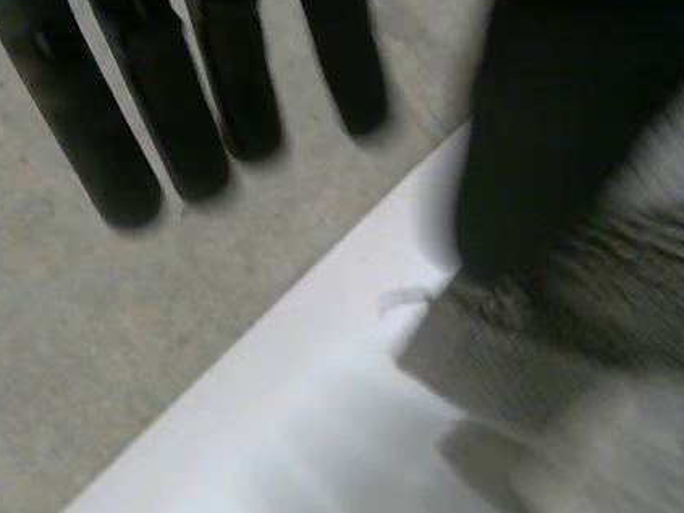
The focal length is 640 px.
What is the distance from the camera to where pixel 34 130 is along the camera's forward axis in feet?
1.447

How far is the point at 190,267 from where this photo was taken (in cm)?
48.0

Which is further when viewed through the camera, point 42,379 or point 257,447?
point 42,379

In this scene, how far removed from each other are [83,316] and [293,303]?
15.3cm

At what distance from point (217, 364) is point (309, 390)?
0.186 metres

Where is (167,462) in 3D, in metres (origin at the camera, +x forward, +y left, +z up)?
(0.371, 0.103, -0.121)

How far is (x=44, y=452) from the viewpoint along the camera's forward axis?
1.466 feet

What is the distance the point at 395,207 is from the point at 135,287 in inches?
8.00

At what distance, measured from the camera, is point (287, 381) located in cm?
34.2

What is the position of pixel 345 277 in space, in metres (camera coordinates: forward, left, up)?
(0.422, -0.002, -0.014)

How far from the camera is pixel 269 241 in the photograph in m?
0.501

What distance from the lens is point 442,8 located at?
55.2 cm

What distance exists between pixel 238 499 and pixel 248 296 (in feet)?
0.798

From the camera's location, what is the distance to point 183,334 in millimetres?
479

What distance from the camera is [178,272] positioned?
1.566 ft

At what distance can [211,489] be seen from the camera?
291mm

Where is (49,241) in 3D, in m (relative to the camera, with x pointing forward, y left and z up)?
(0.445, 0.210, 0.010)

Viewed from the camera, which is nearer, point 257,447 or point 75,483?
point 257,447

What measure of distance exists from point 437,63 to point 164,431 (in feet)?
1.219

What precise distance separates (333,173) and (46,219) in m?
0.222
